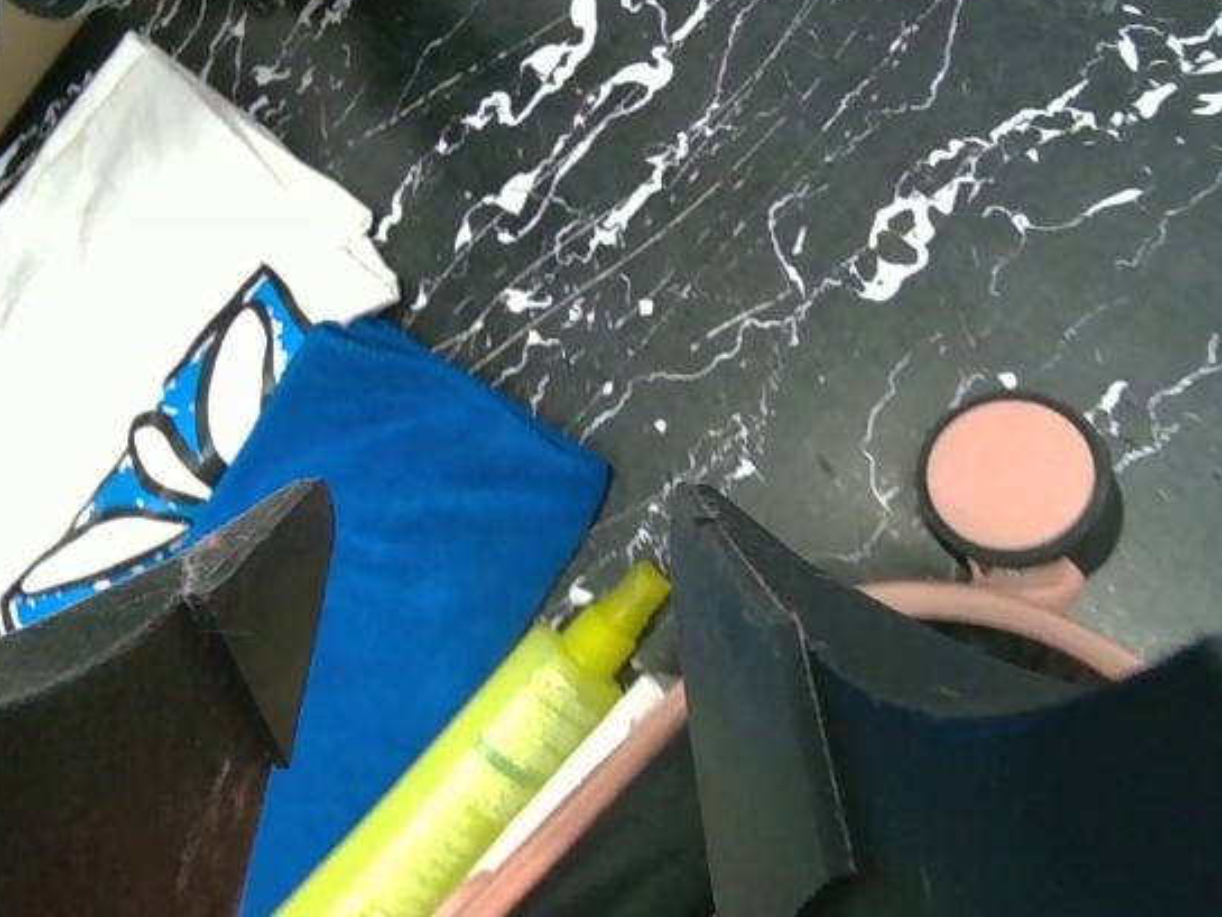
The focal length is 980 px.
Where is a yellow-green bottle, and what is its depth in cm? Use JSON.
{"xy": [393, 871], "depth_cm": 35.1}
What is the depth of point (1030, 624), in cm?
22.6
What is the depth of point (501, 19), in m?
0.44
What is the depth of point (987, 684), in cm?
7.0
